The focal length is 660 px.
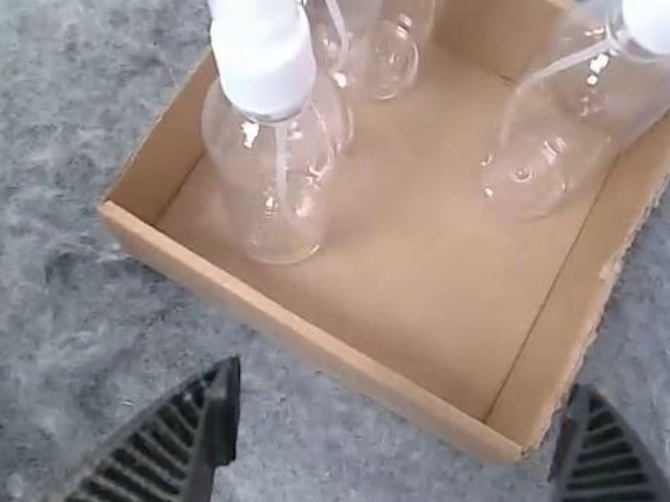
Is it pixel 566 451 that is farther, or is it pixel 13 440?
pixel 13 440

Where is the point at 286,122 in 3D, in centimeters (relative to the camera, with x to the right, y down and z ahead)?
(-1.2, -3.2, 16.6)

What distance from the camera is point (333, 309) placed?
0.259 m

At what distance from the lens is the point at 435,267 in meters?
0.268

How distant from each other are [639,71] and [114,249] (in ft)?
0.633

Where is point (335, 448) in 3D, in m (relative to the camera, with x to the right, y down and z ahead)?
(0.000, 0.074, 0.246)

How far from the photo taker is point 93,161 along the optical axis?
274 millimetres

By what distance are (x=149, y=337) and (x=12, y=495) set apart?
7.2 cm

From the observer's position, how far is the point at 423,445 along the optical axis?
248mm

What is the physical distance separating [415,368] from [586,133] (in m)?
0.103

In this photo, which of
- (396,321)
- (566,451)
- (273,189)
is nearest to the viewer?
(566,451)

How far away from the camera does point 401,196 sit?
0.907ft

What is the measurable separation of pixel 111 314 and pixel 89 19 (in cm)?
13.6

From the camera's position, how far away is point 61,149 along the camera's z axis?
27.5cm

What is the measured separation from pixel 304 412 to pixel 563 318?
0.329 ft

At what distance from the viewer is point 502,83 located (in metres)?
0.298

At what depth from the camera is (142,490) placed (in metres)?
0.094

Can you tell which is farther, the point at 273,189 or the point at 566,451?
the point at 273,189

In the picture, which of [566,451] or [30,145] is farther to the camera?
[30,145]

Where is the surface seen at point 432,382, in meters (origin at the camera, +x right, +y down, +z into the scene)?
(0.037, 0.050, 0.252)

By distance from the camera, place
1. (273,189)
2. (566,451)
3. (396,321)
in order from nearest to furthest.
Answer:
1. (566,451)
2. (273,189)
3. (396,321)

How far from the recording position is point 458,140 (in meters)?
0.287

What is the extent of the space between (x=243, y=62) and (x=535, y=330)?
165mm
